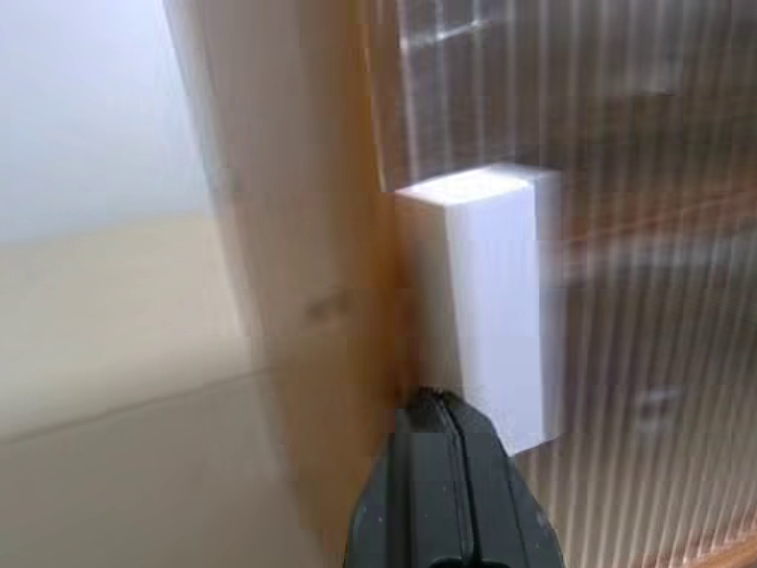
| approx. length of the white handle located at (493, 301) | 2.1 in |
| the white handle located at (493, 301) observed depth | 3.8 in |
